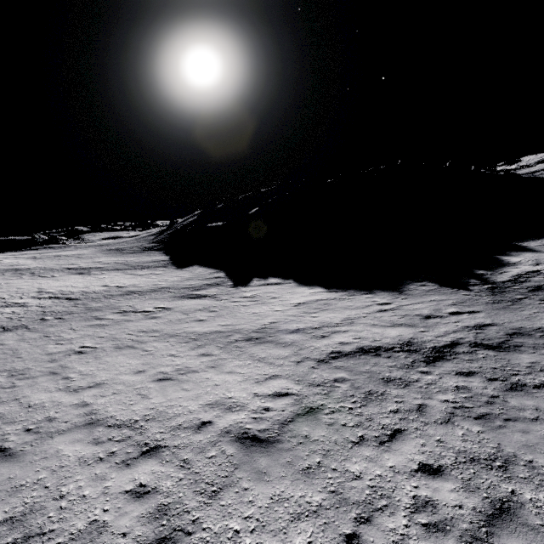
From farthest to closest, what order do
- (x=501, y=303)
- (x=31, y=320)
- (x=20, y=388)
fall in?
(x=31, y=320), (x=501, y=303), (x=20, y=388)

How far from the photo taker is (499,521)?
4.59 metres

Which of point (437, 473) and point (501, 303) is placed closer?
point (437, 473)

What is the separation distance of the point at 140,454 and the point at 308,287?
15308mm

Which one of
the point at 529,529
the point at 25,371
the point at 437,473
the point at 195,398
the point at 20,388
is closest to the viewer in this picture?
the point at 529,529

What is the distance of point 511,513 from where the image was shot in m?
4.70

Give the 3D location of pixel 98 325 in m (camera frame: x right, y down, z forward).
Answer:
(-9.53, 2.91, 14.91)

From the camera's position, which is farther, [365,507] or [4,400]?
[4,400]

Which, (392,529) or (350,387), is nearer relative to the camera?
(392,529)

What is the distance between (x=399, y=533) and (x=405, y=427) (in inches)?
104

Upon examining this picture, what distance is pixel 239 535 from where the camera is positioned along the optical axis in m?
4.58

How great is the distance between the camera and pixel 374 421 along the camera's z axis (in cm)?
709

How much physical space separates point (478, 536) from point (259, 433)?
439cm

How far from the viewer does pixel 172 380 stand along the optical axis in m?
9.33

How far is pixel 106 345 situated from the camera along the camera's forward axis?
12.3 metres

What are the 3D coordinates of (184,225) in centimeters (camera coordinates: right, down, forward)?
(-2055, -1082, 6353)

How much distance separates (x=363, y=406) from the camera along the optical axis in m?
7.64

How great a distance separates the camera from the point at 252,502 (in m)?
5.12

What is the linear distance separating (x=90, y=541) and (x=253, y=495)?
2.77 meters

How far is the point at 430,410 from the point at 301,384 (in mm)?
3644

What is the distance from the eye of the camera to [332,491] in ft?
17.3

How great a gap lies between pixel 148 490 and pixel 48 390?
5.92 meters

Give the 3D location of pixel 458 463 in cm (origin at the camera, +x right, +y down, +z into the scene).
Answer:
(392, 403, 572)
